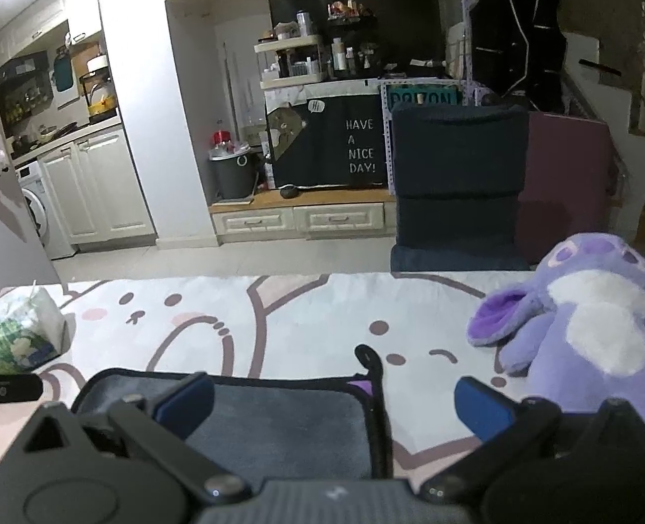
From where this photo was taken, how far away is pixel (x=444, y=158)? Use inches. 36.6 inches.
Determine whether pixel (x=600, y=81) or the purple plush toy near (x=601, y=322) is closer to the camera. The purple plush toy near (x=601, y=322).
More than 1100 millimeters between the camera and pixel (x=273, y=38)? Yes.
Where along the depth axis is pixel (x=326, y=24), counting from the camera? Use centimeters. 164.3 centimeters.
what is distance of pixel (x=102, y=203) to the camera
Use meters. 2.209 meters.
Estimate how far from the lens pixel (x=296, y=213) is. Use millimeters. 2030 millimeters.
